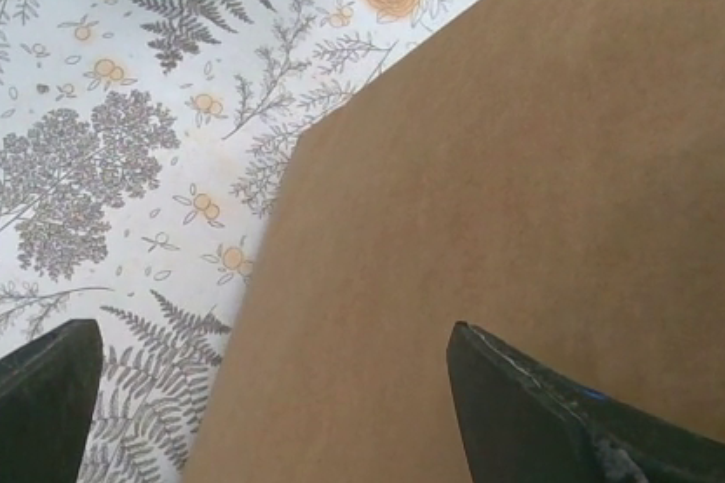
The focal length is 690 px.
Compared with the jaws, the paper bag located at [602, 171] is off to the right.
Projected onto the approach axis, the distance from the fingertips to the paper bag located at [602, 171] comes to 0.02 m.
